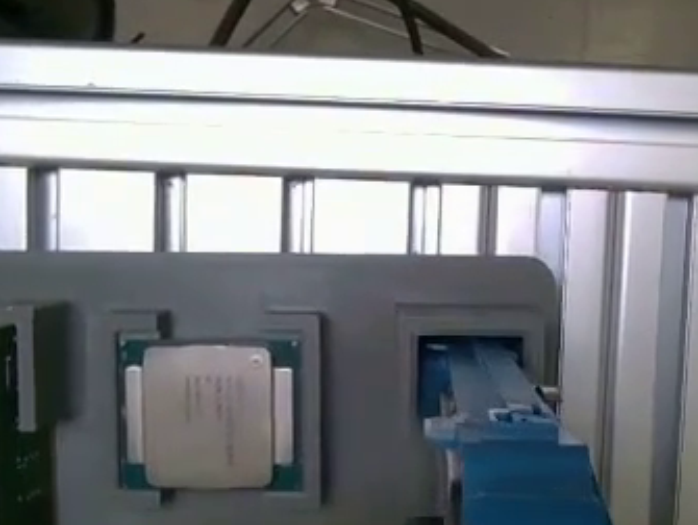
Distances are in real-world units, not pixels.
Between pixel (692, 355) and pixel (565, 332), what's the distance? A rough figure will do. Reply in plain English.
Straight line: 42 mm.

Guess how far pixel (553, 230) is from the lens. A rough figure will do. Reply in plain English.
Roughly 260 mm.

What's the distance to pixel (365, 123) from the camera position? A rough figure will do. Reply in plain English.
The depth is 262 mm.

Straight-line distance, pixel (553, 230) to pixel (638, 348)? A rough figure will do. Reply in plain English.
About 47 mm, straight-line.

